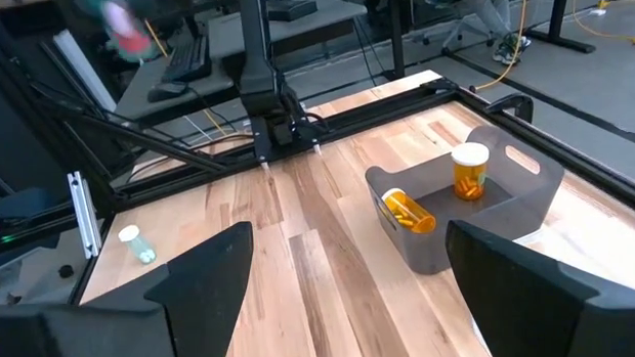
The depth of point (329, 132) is 0.683 meters.
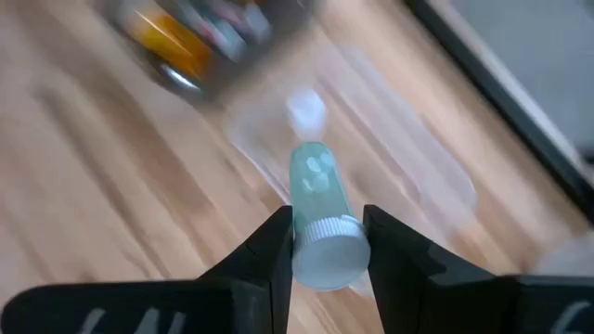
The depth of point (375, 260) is 0.086 meters.
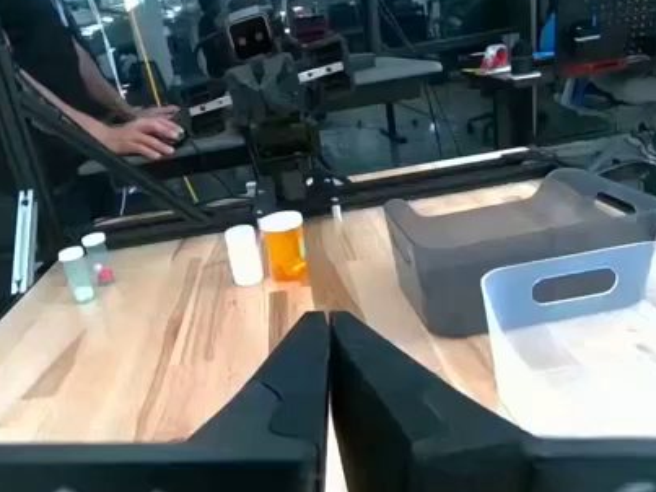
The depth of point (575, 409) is 0.347 meters.
